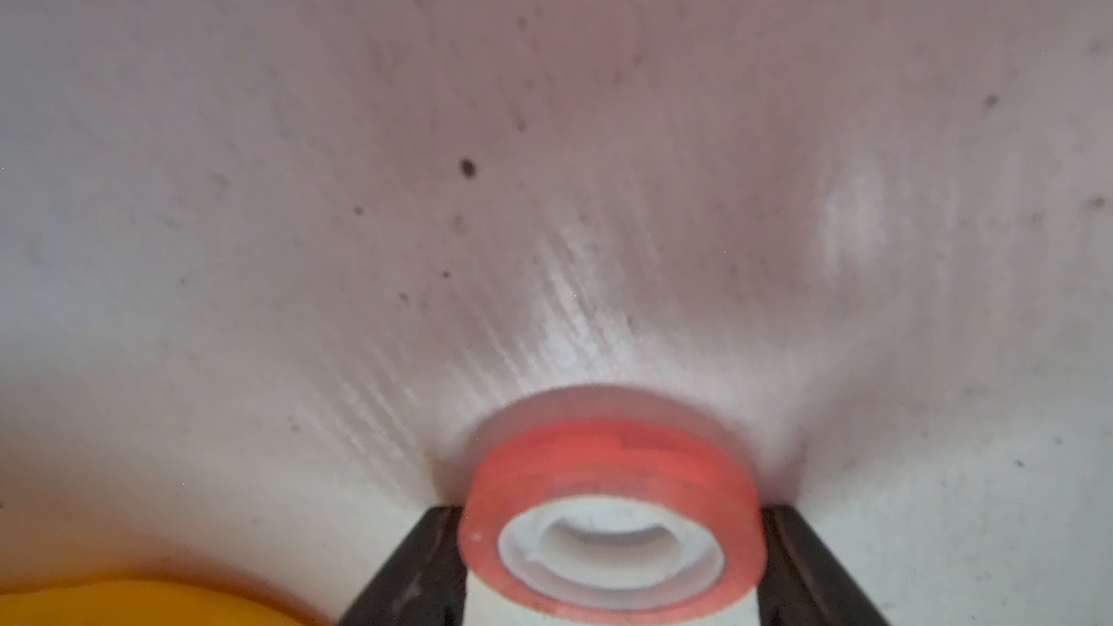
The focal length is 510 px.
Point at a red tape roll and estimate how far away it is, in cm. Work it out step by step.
Location: (623, 452)
Edge pixels: (462, 522), (761, 522)
Size in the image = 761 - 462 = 299 px
True size ≈ 4.9 cm
Distance from the camera = focal length × true size / size in the image = 510 × 4.9 / 299 = 8.4 cm
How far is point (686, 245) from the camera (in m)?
0.062
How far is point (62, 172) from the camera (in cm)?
6.1
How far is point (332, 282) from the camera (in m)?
0.069
